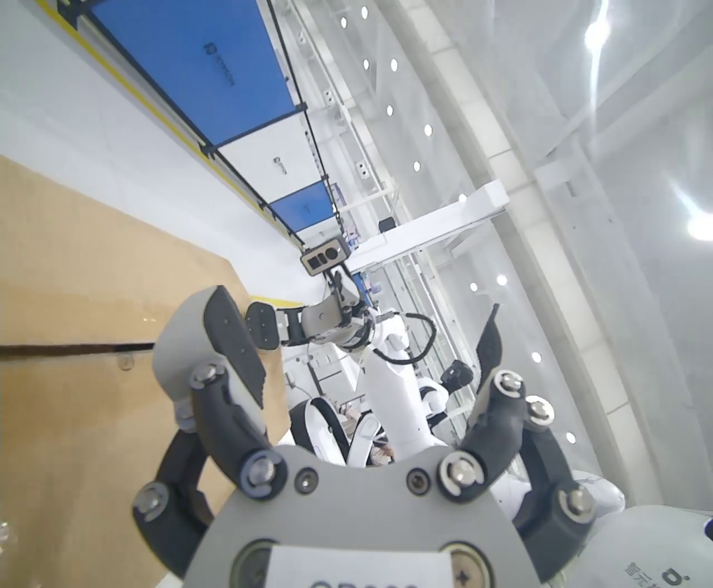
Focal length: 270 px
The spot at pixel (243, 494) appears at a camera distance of 5.5 cm.
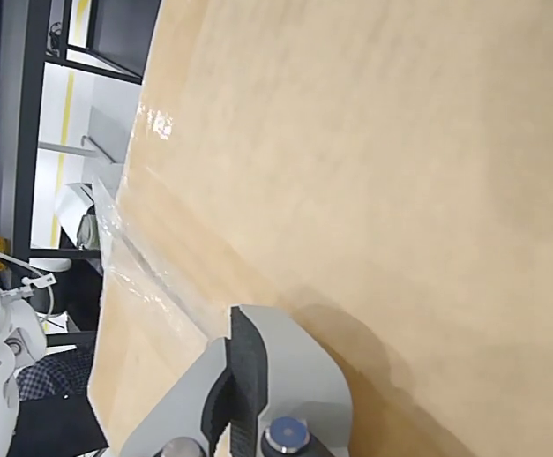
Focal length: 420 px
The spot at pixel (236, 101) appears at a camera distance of 14.7 cm.
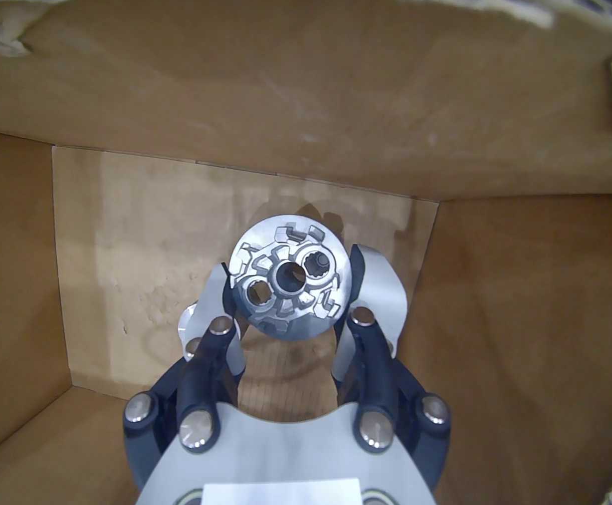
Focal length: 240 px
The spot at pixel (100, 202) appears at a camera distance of 17.4 cm.
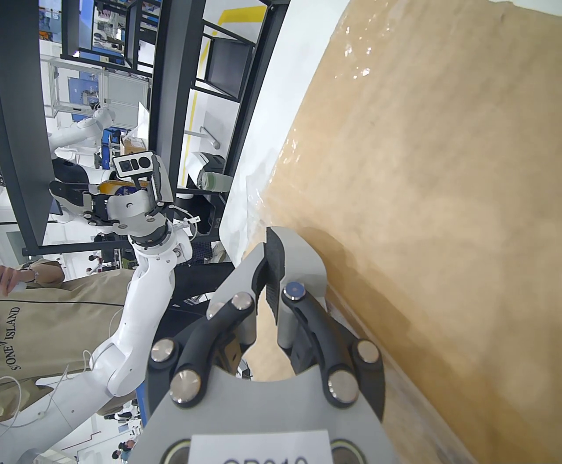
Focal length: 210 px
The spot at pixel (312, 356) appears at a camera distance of 6.7 cm.
